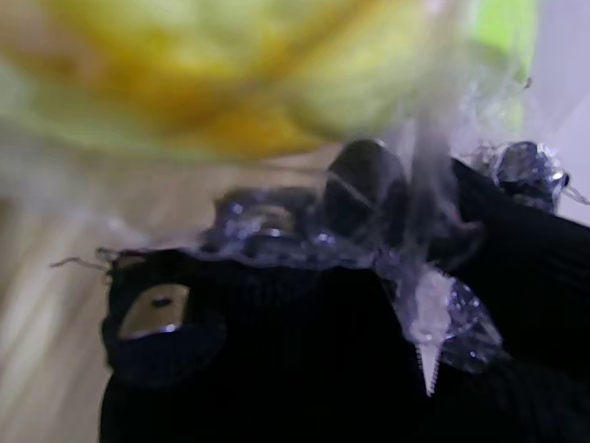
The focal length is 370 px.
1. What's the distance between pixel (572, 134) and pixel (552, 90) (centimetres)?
Best guess: 3.7 centimetres.
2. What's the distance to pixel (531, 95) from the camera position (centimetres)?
It's 26.7 centimetres away.
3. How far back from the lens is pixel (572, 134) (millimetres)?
255 millimetres.
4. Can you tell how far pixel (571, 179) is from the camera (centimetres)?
About 25.5 centimetres.
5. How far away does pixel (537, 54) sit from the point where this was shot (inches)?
Roughly 10.4 inches.
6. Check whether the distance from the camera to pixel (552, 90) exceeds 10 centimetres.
Yep.
